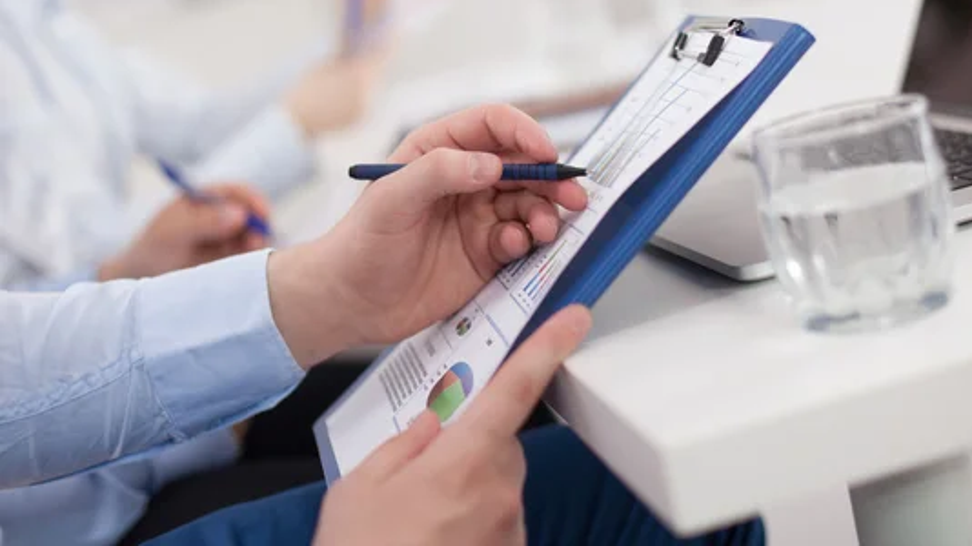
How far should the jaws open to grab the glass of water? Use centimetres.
8.3
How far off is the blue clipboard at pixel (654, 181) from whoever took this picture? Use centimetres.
88.7
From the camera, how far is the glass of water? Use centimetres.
80.4
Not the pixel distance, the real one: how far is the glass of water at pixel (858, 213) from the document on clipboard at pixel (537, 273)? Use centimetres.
18.3
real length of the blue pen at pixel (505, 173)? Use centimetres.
12.0
